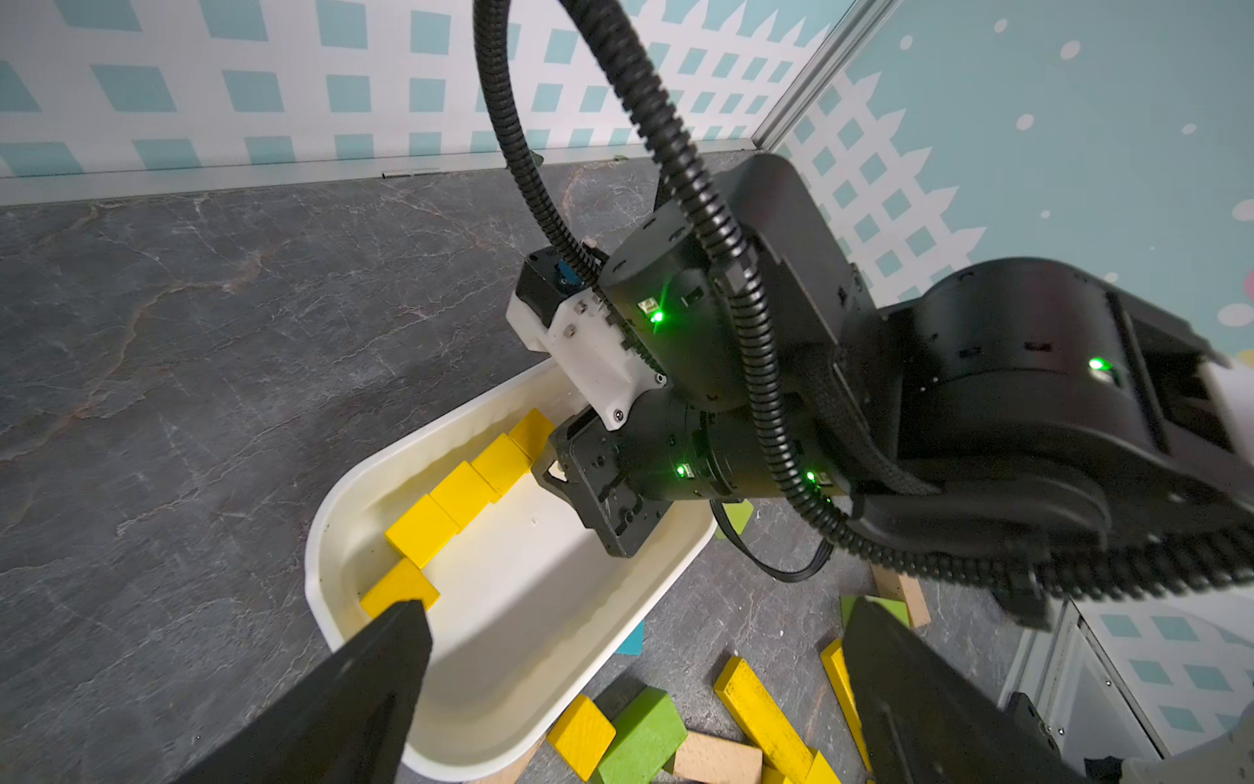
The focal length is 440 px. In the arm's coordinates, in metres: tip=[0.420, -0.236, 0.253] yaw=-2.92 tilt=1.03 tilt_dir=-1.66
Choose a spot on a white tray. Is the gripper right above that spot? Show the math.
White tray: pixel (537, 608)
Spot straight below the gripper: (470, 629)
Gap right in the picture ≈ 0.043 m
Gap up in the picture ≈ 0.012 m
Picture right, in the arm's axes = (cos(yaw), sin(yaw)) = (cos(-2.92), sin(-2.92)) = (-0.976, -0.220)
Picture up, in the arm's axes = (-sin(yaw), cos(yaw)) = (0.220, -0.976)
Move = gap right × picture right + gap up × picture up = 0.043 × (-0.976, -0.220) + 0.012 × (0.220, -0.976) = (-0.039, -0.021) m
New position = tip + move = (0.420, -0.236) + (-0.039, -0.021) = (0.381, -0.257) m
Distance to move = √((-0.039)² + (-0.021)²) = 0.044 m
Lined up (within 0.02 m)? 0.044 ≥ 0.02, so no
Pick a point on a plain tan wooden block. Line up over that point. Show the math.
Plain tan wooden block: pixel (703, 758)
Spot straight below the gripper: (470, 629)
Gap right in the picture ≈ 0.165 m
Gap up in the picture ≈ -0.075 m
Picture right, in the arm's axes = (cos(yaw), sin(yaw)) = (cos(-2.92), sin(-2.92)) = (-0.976, -0.220)
Picture up, in the arm's axes = (-sin(yaw), cos(yaw)) = (0.220, -0.976)
Move = gap right × picture right + gap up × picture up = 0.165 × (-0.976, -0.220) + (-0.075) × (0.220, -0.976) = (-0.178, 0.037) m
New position = tip + move = (0.420, -0.236) + (-0.178, 0.037) = (0.242, -0.199) m
Distance to move = √((-0.178)² + 0.037²) = 0.182 m
Lined up to begin with (within 0.02 m)? 0.182 ≥ 0.02, so no
